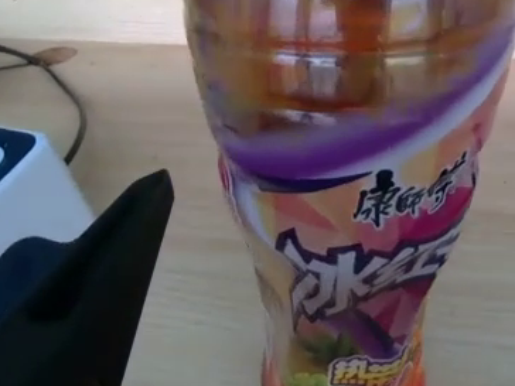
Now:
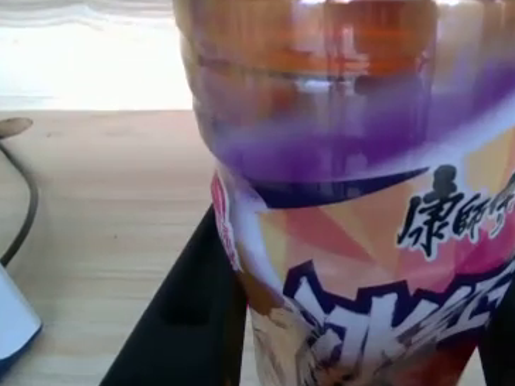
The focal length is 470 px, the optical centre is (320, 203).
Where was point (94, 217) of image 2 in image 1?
[136, 137]
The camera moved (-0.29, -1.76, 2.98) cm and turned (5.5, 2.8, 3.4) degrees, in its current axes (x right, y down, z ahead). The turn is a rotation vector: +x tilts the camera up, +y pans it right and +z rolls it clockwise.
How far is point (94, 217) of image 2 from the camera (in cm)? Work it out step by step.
In image 1: (136, 137)
Lens distortion: small
With the camera's turn undone = (136, 137) rotated by (-5.5, -2.8, -3.4) degrees = (108, 193)
Parallax in y = 193 − 217 = -24 px
Pixels from centre = 193 − 203 = -10 px
Depth = (focal length × move down − pixels from centre × move ahead) / parallax = (470 × (-1.76) − (-10) × 2.98) / (-24) = (-827.2 − (-29.8)) / (-24) = -797.4 / (-24) = 33.2 cm
